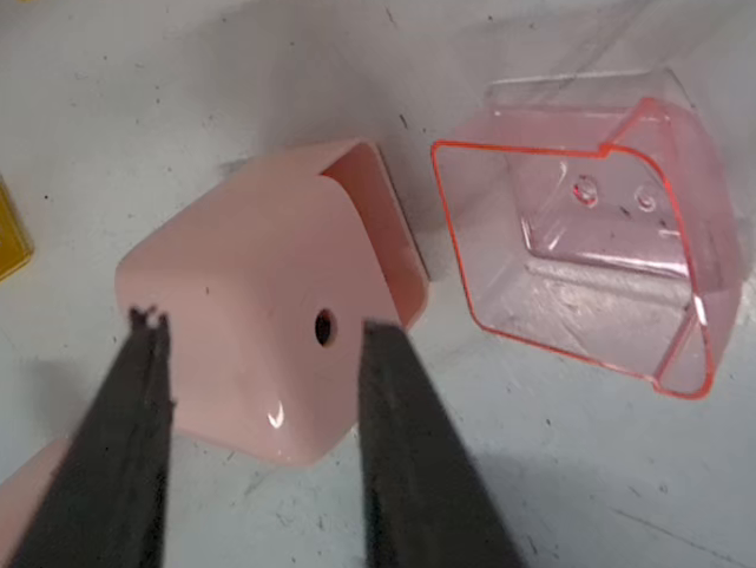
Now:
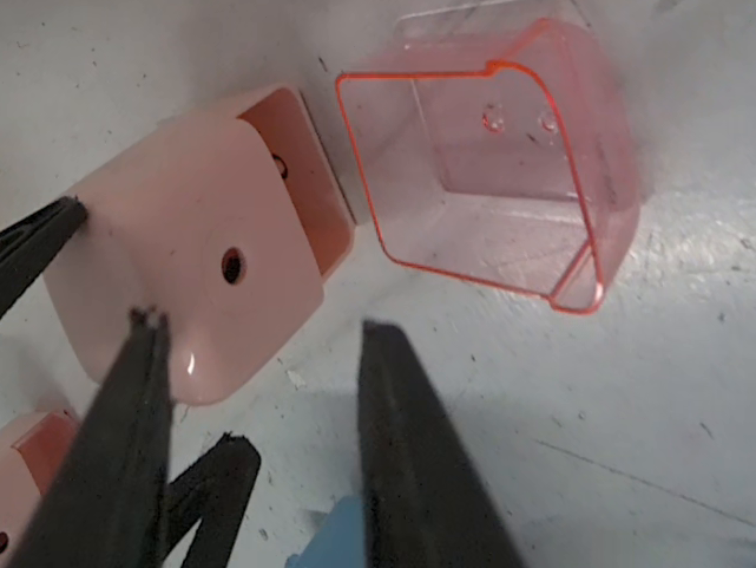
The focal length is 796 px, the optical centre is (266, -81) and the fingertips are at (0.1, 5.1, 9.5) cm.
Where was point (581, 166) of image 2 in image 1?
[694, 251]
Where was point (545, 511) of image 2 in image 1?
out of view
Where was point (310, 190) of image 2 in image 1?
[388, 246]
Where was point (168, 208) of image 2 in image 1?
[261, 265]
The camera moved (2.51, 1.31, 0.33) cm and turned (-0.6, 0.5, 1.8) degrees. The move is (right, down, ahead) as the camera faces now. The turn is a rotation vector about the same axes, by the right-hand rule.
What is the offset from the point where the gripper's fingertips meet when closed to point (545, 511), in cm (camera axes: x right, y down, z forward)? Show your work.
In image 1: out of view, so can't triangulate
Depth ≈ 23.5 cm
Right of the camera ≈ 8.3 cm
Down from the camera ≈ 16.4 cm
Offset = (right, down, depth) - fingertips = (8.3, 16.4, 23.5) - (0.1, 5.1, 9.5) = (8.2, 11.3, 14.0) cm
Would the fingertips close on that exact spot? no
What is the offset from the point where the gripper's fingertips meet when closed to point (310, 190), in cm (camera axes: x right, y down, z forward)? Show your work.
In image 1: (388, 246)
Lens distortion: small
Corrected for the turn = (388, 246) rotated by (0.6, -0.5, -1.8) degrees = (390, 232)
Parallax in x = 390 - 310 = 80 px
Pixels from centre = 390 - 266 = 124 px
Depth = (focal length * move right - pixels from centre * move ahead) / parallax = (796 * 2.51 - 124 * 0.33) / 80 = (1997.96 - 40.92) / 80 = 1957.04 / 80 = 24.5 cm
Right of the camera ≈ 1.4 cm
Down from the camera ≈ 7.8 cm
Offset = (right, down, depth) - fingertips = (1.4, 7.8, 24.5) - (0.1, 5.1, 9.5) = (1.3, 2.7, 15.0) cm
Would the fingertips close on that exact spot? no
